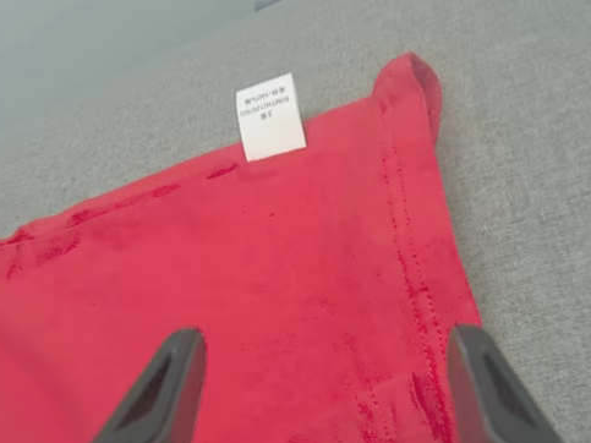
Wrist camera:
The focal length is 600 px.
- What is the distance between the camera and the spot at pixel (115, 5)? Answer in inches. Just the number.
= 25.4
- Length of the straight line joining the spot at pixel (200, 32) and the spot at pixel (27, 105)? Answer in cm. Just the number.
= 23.0
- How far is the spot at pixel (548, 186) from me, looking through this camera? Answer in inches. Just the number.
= 7.2
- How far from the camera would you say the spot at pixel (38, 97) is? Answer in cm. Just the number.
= 72.3
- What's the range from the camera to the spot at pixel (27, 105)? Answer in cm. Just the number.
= 73.0
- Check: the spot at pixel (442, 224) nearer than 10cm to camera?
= nope
